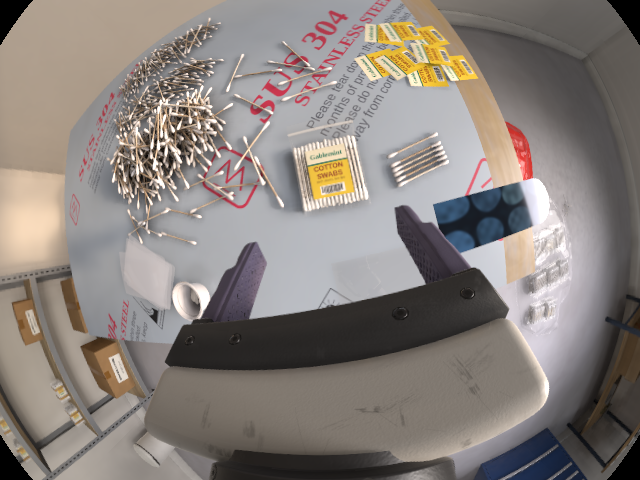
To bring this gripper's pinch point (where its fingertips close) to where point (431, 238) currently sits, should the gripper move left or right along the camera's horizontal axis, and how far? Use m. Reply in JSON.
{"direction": "right", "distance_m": 0.049}

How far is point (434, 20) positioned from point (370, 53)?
6.11 inches

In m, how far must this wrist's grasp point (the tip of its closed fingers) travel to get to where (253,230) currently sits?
0.14

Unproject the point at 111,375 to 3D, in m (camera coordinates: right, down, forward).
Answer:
(-1.300, 0.845, 0.786)

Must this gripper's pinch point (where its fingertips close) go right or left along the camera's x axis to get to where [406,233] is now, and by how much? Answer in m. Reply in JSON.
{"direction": "right", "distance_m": 0.044}

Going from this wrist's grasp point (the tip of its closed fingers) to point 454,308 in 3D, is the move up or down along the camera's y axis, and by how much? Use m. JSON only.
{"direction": "down", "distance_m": 0.020}

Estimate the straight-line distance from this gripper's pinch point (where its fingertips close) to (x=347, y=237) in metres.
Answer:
0.10

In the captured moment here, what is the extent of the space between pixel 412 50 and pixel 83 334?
7.114 ft

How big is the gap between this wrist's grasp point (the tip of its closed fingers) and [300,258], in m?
0.11

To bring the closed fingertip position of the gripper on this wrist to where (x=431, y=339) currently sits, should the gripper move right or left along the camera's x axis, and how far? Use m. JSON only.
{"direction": "right", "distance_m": 0.022}

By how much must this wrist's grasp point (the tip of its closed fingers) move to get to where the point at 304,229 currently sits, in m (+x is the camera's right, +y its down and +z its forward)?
(-0.022, -0.010, 0.101)

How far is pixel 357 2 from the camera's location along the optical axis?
21.8 centimetres

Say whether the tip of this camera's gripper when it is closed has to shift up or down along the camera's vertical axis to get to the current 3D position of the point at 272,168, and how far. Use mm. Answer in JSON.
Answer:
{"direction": "up", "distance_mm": 82}

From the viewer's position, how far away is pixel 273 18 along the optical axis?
0.24m

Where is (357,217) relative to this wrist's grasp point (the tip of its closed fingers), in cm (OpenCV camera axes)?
(3.7, -2.3, 9.2)

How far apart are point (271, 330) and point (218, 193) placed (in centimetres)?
24.8

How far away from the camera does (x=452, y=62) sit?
210 mm

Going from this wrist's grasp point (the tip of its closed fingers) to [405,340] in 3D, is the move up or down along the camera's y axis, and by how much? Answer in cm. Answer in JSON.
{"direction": "down", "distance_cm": 2.7}

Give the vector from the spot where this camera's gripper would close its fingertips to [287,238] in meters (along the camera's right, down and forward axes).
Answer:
(-0.042, 0.000, 0.104)

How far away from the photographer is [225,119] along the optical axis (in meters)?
0.26
